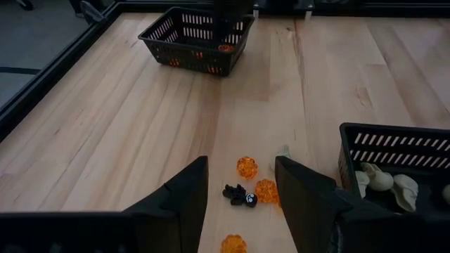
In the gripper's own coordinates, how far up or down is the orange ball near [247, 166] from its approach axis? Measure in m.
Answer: The TCP, moving up or down in the gripper's frame to center on the orange ball near [247, 166], needs to go 0.07 m down.
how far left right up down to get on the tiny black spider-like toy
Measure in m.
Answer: Jog 0.00 m to the left and 0.08 m down.
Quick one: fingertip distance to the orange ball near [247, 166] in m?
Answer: I estimate 0.14 m.
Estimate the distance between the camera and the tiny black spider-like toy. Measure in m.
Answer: Approximately 0.22 m.
